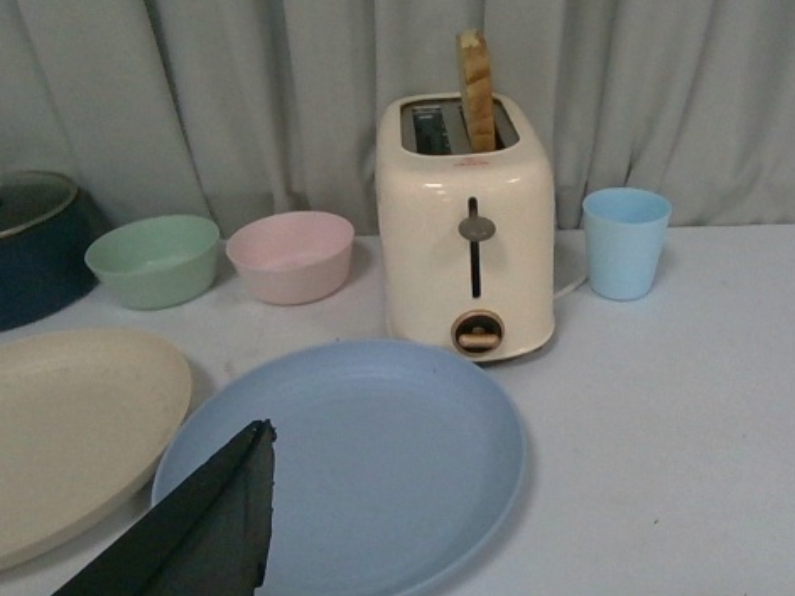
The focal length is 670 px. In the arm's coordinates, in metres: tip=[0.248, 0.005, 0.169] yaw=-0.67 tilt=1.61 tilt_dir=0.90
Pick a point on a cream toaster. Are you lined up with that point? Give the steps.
Cream toaster: at (468, 218)
Spot straight below the gripper: below the picture
Offset right in the picture ≈ -0.011 m
Offset up in the picture ≈ 0.339 m
Picture right, in the arm's axes = (cos(yaw), sin(yaw)) = (cos(-0.67), sin(-0.67)) = (0.784, -0.621)
Picture up, in the arm's axes = (-sin(yaw), cos(yaw)) = (0.621, 0.784)
Move = offset right × picture right + offset up × picture up = -0.011 × (0.784, -0.621) + 0.339 × (0.621, 0.784) = (0.202, 0.273) m
Target = tip + move = (0.248, 0.005) + (0.202, 0.273) = (0.450, 0.278) m
Distance to move = √(0.202² + 0.273²) = 0.340 m
Lined up (within 0.02 m)? 0.340 ≥ 0.02, so no
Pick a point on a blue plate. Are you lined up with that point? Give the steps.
Blue plate: at (400, 446)
Spot straight below the gripper: below the picture
Offset right in the picture ≈ -0.060 m
Offset up in the picture ≈ 0.269 m
Picture right, in the arm's axes = (cos(yaw), sin(yaw)) = (cos(-0.67), sin(-0.67)) = (0.784, -0.621)
Picture up, in the arm's axes = (-sin(yaw), cos(yaw)) = (0.621, 0.784)
Move = offset right × picture right + offset up × picture up = -0.060 × (0.784, -0.621) + 0.269 × (0.621, 0.784) = (0.120, 0.248) m
Target = tip + move = (0.248, 0.005) + (0.120, 0.248) = (0.368, 0.253) m
Distance to move = √(0.120² + 0.248²) = 0.276 m
Lined up (within 0.02 m)? 0.276 ≥ 0.02, so no
